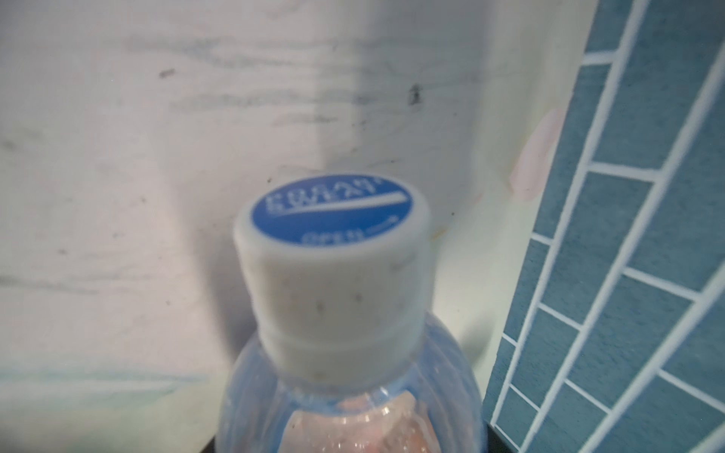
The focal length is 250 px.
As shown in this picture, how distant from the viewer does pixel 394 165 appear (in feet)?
0.328

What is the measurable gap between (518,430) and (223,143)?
1.401 ft

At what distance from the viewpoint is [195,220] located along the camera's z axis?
2.75 inches

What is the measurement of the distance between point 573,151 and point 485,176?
106mm

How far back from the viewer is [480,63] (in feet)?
0.342

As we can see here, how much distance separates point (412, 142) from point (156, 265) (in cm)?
9.4

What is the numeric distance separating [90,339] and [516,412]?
40.4 centimetres

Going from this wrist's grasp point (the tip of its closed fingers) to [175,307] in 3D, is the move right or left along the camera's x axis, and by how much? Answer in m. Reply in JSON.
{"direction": "left", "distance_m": 0.052}

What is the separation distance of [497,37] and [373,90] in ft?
0.213

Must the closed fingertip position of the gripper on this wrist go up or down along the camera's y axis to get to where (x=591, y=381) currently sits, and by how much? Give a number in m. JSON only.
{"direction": "down", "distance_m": 0.060}

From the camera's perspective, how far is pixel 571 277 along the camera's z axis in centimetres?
21.1

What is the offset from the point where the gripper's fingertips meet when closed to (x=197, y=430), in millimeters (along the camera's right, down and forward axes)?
(-59, 14, 2)

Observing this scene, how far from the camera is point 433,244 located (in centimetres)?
13.3

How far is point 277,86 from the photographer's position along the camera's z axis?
0.225ft

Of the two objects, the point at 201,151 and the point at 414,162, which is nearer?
the point at 201,151

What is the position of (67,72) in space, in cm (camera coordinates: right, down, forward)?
(-5.5, -3.2, 4.9)

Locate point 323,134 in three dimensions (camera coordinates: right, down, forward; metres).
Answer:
(-0.010, -0.033, 0.080)

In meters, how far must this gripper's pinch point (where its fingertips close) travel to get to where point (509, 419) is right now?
0.348

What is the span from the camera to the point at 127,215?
0.062 meters

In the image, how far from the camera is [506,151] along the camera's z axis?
0.137 m

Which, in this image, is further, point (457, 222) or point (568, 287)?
point (568, 287)

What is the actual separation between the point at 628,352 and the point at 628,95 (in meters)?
0.172

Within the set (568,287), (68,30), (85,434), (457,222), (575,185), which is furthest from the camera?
(568,287)

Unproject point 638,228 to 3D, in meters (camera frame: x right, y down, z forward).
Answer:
(0.189, -0.012, 0.168)

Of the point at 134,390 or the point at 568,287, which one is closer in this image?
the point at 134,390

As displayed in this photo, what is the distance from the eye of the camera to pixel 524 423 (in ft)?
1.009

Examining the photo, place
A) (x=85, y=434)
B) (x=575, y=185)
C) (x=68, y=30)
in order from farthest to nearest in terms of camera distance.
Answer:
(x=575, y=185)
(x=85, y=434)
(x=68, y=30)
